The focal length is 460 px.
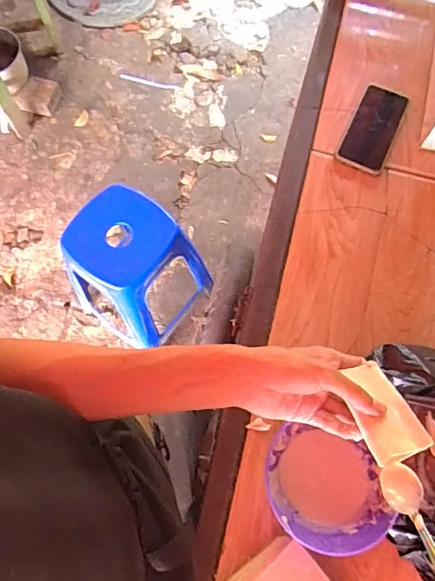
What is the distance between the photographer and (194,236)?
1609 millimetres

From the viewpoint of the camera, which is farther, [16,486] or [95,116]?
[95,116]

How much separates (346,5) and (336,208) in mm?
449

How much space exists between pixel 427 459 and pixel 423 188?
0.424 meters

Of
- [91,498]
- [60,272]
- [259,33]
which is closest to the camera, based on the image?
[91,498]

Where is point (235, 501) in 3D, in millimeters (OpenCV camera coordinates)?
(22, 261, 561)

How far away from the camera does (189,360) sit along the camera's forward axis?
408 millimetres

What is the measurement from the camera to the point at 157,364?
402 mm

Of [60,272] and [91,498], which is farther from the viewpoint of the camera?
[60,272]

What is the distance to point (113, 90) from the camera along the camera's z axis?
184.5 cm

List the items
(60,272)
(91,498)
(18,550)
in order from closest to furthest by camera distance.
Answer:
(18,550)
(91,498)
(60,272)

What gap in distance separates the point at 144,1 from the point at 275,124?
86.9cm

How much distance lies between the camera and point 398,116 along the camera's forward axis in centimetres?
76.6

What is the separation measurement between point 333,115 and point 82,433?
0.652 m

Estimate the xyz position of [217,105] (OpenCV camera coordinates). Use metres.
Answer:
(0.001, -0.748, 1.855)

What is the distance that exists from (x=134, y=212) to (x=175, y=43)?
1198 millimetres

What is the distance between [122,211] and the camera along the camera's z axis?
3.749ft

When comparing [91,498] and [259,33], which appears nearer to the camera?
[91,498]

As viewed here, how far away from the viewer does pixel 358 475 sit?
0.549 meters

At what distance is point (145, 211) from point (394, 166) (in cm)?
61.7

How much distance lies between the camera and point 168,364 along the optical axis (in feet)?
1.325

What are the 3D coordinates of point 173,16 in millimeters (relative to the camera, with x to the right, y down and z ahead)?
(-194, -1219, 2036)

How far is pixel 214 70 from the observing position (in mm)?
1948
